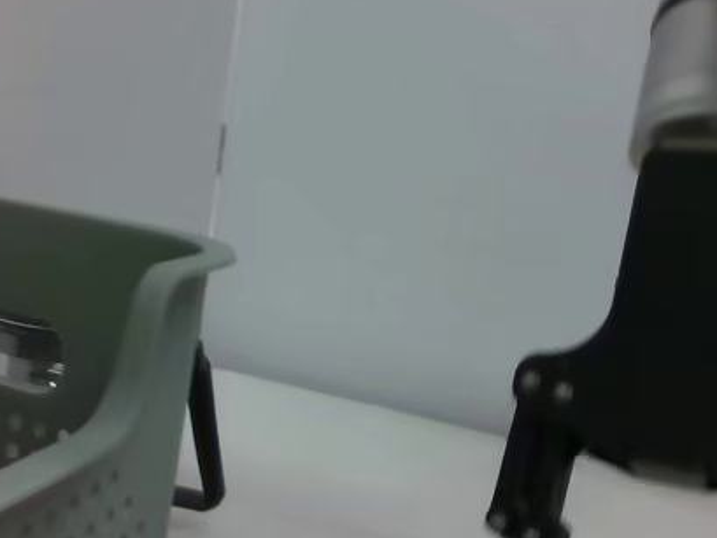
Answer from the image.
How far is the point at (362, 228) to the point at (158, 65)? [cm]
Around 22.5cm.
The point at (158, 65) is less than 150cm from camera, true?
Yes.
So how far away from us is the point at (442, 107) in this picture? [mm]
Around 877mm.
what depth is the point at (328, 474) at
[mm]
Around 715mm.
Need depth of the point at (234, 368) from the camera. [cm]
Around 95.3cm.
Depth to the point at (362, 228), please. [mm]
Around 908mm.
